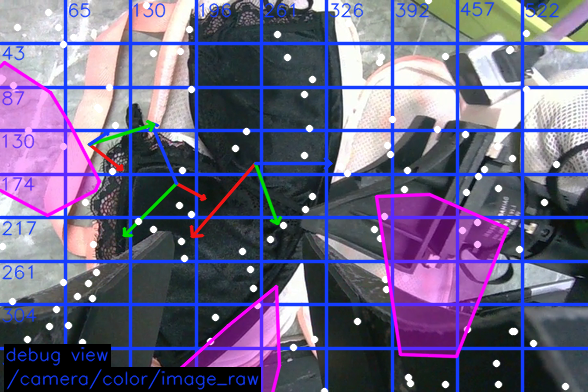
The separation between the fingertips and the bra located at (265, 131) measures 12.7 centimetres.
